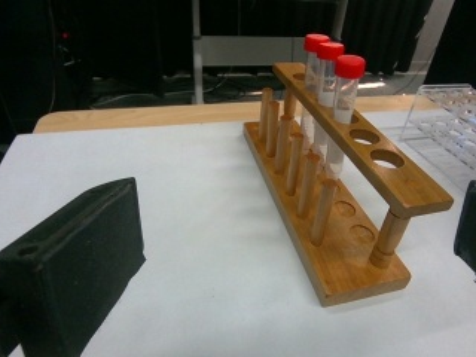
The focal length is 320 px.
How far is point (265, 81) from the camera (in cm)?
220.5
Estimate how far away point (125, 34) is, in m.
1.549
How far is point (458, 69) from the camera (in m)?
1.389
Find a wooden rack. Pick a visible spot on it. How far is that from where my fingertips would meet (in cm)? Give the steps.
Where the fingertips would meet: at (295, 200), depth ≈ 11.4 cm
Wooden rack: at (356, 269), depth ≈ 22.8 cm
Forward = object depth - fingertip depth = 22.8 - 11.4 = 11.4 cm
Right of the fingertips ≈ 5.3 cm
Down from the fingertips ≈ 5.7 cm
Total distance = √(forward² + right² + down²) = √(11.4² + 5.3² + 5.7²) = 13.8 cm
